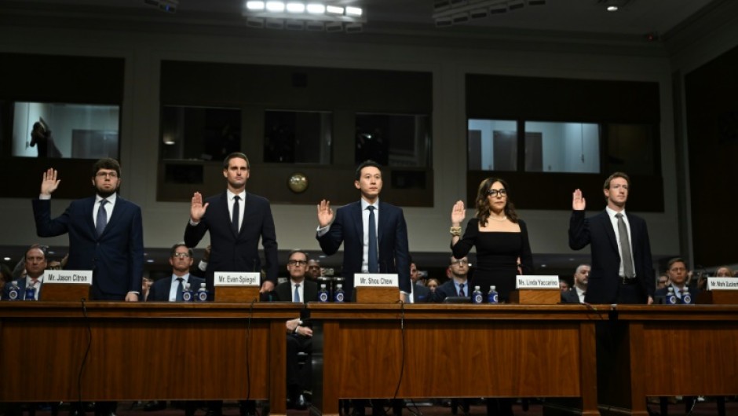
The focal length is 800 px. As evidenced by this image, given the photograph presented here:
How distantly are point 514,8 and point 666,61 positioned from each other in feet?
13.9

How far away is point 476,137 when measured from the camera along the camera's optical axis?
12.6 meters

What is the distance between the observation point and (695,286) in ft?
26.2

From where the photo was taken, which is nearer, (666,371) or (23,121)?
(666,371)

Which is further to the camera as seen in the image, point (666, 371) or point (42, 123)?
point (42, 123)

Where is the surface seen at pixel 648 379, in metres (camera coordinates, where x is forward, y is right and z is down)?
(4.16, 1.46, 0.89)

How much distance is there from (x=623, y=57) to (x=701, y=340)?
936cm

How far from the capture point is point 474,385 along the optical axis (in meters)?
4.04

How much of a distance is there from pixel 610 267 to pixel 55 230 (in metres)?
3.25

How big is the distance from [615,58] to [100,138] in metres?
8.12

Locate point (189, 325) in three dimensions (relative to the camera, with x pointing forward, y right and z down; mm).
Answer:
(3922, -883, 576)

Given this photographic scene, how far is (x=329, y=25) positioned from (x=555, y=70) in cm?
405

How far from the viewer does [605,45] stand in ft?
41.6

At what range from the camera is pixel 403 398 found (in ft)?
13.1

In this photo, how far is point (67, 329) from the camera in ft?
12.6

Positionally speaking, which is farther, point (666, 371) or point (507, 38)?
point (507, 38)

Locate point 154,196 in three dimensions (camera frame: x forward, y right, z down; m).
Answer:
(11.68, -3.15, -0.17)

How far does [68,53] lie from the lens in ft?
38.5

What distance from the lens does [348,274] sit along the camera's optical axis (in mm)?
4684

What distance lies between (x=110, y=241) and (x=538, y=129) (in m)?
9.25

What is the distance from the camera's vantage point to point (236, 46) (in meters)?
12.0
